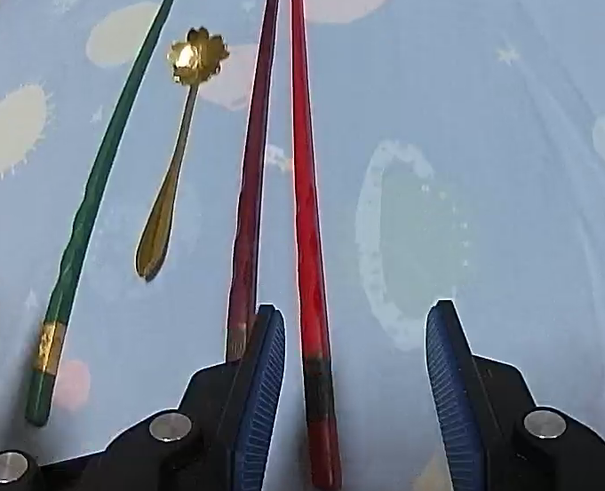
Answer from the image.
Okay, the spot at pixel <198, 399> versus the spot at pixel <347, 252>: which one's closer to the camera?
The spot at pixel <198, 399>
need distance the spot at pixel <142, 49> to the spot at pixel <198, 399>
21.7 cm
Give me the range from the camera to the spot at pixel <443, 257>.
16.4 cm
